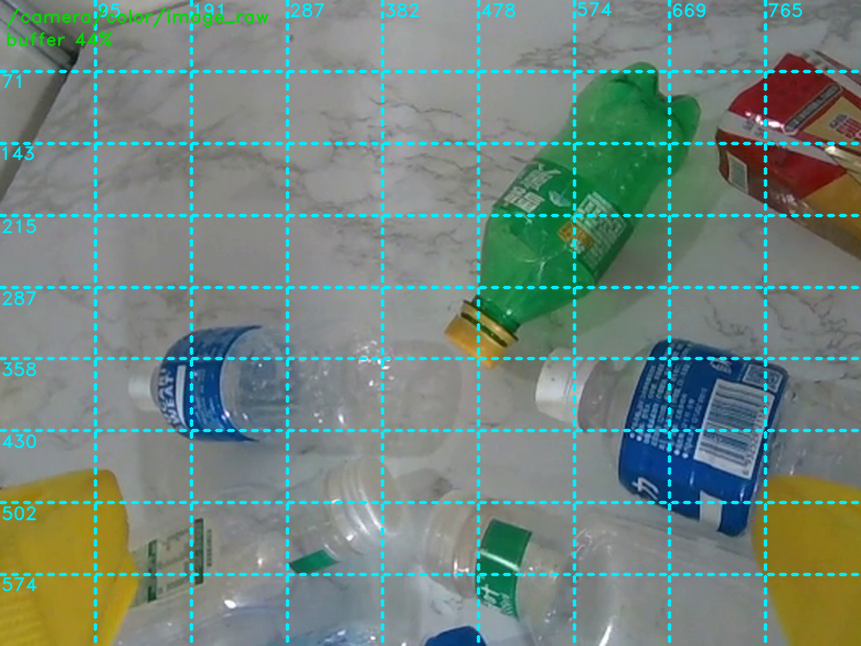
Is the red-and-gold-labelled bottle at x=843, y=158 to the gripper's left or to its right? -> Right.
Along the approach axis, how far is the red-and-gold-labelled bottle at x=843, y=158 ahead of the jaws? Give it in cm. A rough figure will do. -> 17 centimetres.
